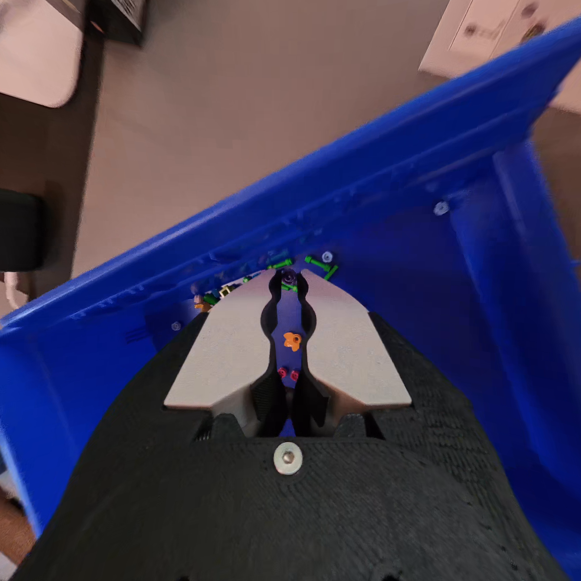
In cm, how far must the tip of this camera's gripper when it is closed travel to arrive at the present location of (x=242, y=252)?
3.0

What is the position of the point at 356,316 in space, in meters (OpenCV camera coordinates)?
(0.025, 0.010, 0.093)

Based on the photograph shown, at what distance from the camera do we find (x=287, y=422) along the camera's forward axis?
0.199 metres

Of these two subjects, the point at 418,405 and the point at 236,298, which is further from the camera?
the point at 236,298

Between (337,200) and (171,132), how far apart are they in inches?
6.95

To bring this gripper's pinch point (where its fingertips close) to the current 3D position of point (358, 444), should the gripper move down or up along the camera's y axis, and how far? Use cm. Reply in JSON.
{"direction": "down", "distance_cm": 4.2}

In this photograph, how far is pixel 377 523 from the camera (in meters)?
0.041

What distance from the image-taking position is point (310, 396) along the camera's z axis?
7.3 centimetres

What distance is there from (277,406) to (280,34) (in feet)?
0.891

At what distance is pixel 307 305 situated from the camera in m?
0.099

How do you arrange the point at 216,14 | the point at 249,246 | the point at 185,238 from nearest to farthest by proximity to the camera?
the point at 185,238 < the point at 249,246 < the point at 216,14

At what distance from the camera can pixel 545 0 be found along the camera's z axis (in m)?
0.132

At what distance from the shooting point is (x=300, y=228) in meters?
0.123

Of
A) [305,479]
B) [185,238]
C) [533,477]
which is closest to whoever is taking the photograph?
[305,479]

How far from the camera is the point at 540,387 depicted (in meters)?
0.134

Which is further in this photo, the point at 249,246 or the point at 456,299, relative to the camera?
the point at 456,299

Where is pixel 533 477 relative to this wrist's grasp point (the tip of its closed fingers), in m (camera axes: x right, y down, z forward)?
(0.155, 0.128, 0.011)

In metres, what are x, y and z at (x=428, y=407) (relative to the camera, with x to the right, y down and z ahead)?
(0.035, 0.030, 0.062)

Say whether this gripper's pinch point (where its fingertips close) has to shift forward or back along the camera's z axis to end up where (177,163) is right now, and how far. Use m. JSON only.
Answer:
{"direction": "forward", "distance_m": 0.057}

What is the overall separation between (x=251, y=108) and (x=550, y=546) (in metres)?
0.313

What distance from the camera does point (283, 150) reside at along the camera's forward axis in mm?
178

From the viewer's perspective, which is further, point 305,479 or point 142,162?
point 142,162

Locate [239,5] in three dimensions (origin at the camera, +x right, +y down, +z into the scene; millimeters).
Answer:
(-36, -203, 174)

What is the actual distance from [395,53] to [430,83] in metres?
0.030

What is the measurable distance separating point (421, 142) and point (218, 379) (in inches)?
3.87

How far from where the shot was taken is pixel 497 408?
15.9 cm
